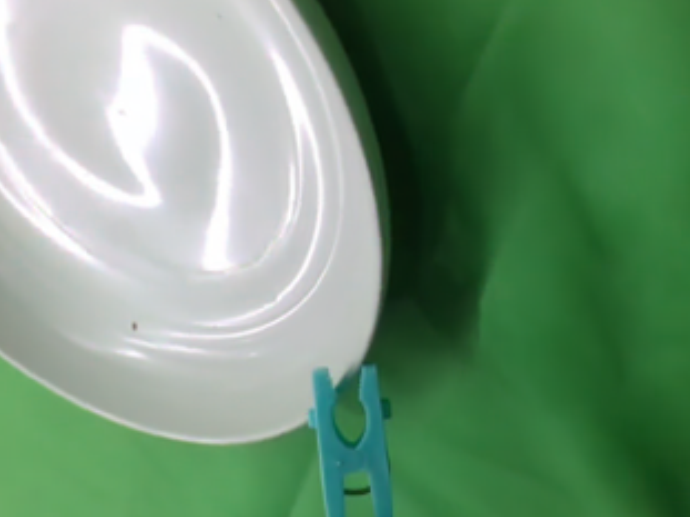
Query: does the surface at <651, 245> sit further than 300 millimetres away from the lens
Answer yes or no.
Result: No
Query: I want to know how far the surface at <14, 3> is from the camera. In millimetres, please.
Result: 277 millimetres
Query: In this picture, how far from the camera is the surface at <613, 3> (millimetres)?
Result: 198 millimetres
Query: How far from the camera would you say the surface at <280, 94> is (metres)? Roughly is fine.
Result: 0.25 metres
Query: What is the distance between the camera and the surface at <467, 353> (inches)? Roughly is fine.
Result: 11 inches
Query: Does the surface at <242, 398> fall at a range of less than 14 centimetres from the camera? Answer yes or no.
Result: No
